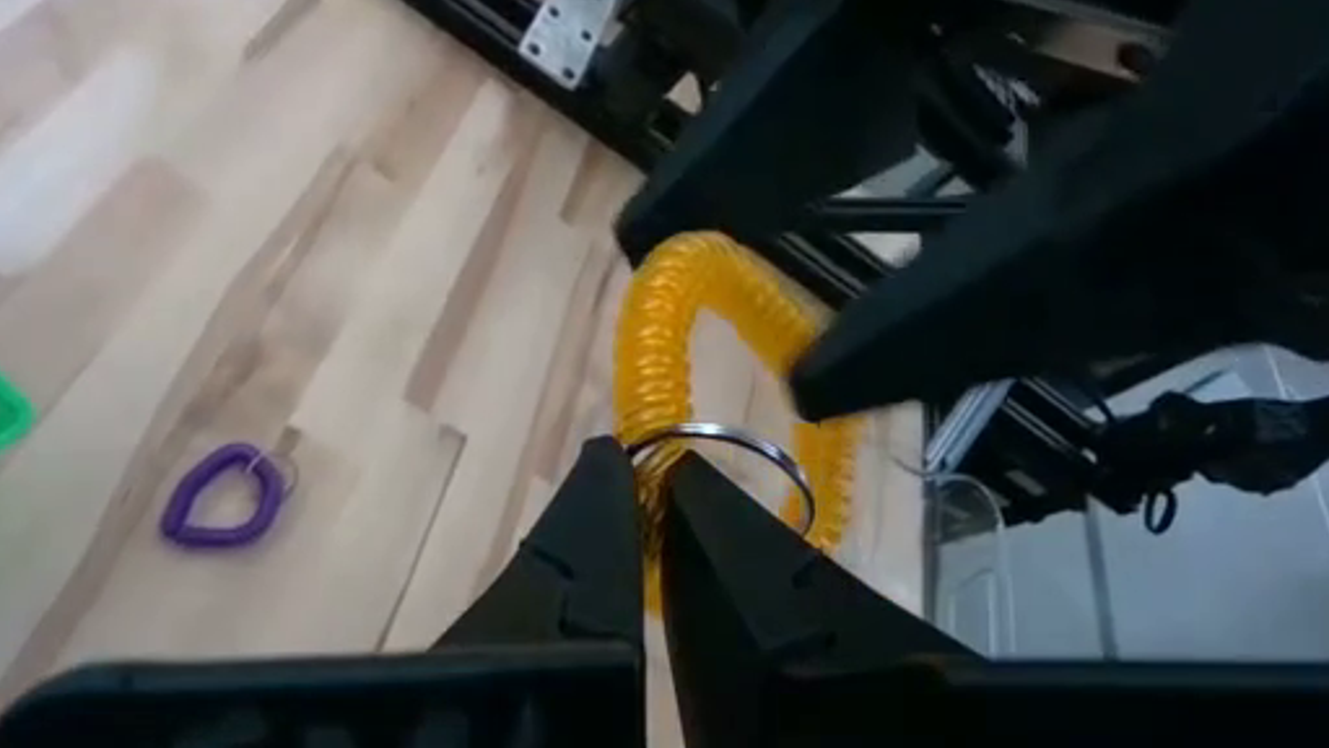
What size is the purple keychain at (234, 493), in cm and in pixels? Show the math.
Physical size: about 5.1 cm
Edges: (182, 546), (267, 462)
Apparent size = sqrt((267 - 182)^2 + (546 - 462)^2) = 120 px
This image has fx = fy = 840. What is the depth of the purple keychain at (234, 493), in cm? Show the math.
Depth = focal length * physical size / apparent size = 840 * 5.1 / 120 = 35.7 cm
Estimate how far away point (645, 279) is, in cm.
11.5
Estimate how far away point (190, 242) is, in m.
0.426
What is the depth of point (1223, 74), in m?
0.096
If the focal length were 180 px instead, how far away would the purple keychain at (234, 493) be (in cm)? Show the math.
Depth = focal length * physical size / apparent size = 180 * 5.1 / 120 = 7.6 cm
